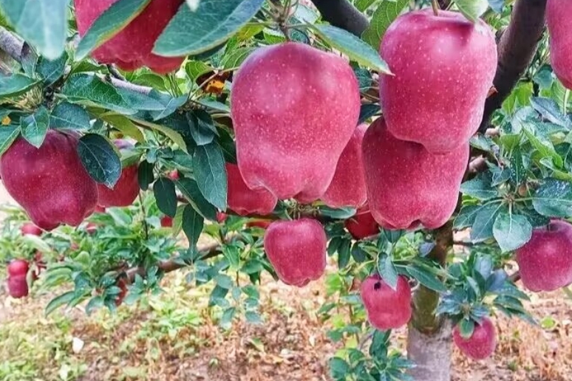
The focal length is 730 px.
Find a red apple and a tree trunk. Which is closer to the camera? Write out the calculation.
Red apple: pixel (293, 118), depth ≈ 47.6 cm
Tree trunk: pixel (429, 368), depth ≈ 144.3 cm
Compare the depths: 47.6 < 144.3
Answer: red apple
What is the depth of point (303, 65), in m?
0.474
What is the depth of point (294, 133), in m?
0.483
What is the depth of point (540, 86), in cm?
100.6
